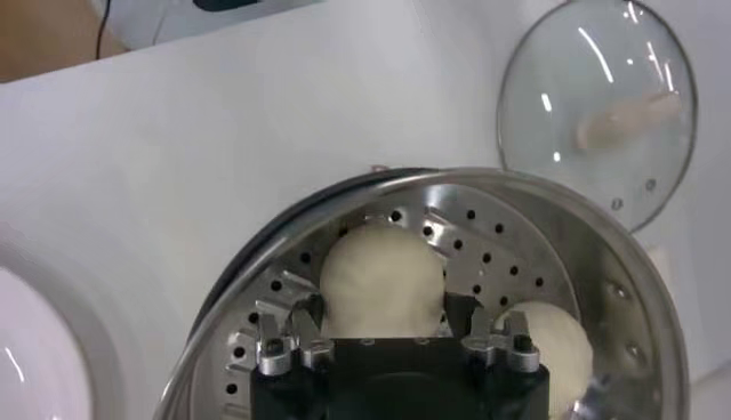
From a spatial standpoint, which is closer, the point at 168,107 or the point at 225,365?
the point at 225,365

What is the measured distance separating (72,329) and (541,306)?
1.303 ft

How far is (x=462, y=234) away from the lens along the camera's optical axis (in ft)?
0.846

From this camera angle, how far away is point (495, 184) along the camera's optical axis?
0.187 meters

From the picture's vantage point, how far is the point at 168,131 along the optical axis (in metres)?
0.341

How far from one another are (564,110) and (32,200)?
537mm

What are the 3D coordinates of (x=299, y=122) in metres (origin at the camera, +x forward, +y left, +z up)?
(0.368, 0.068, 0.089)

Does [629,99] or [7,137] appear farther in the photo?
[629,99]

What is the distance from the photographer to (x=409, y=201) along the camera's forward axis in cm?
24.6

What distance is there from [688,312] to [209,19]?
0.984m

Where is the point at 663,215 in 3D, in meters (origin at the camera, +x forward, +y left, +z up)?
(0.481, -0.376, -0.001)

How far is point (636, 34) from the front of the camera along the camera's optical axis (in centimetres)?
45.1

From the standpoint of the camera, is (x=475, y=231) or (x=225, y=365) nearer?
(x=225, y=365)

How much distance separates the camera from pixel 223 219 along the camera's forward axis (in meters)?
0.359

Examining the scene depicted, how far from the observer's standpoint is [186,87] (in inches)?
13.45

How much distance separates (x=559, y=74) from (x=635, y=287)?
0.297 meters

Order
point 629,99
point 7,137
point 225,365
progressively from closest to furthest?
point 225,365 < point 7,137 < point 629,99

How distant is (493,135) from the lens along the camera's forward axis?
1.373ft

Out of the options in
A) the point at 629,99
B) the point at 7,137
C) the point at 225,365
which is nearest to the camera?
the point at 225,365

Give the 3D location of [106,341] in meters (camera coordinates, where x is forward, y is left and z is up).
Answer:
(0.346, 0.242, -0.117)

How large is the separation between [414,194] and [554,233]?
0.106 metres

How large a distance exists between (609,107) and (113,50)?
945 mm

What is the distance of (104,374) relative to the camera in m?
0.348
